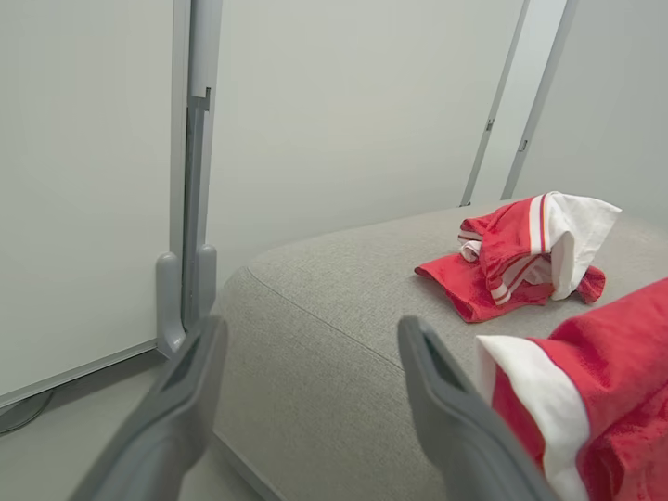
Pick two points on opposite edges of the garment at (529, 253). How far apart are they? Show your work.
Physical span: about 19.1 cm
Endpoints: (419, 273), (602, 241)
Span in the image = sqrt((602 - 419)^2 + (273 - 241)^2) = 186 px
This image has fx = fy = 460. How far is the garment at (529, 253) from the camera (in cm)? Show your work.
Depth = focal length * physical span / span in the image = 460 * 19.1 / 186 = 47.2 cm
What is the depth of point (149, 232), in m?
0.706
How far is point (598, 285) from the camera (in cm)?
48.8
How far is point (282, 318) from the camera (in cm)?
47.1
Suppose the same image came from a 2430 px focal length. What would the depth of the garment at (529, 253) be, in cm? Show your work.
Depth = focal length * physical span / span in the image = 2430 * 19.1 / 186 = 249.5 cm
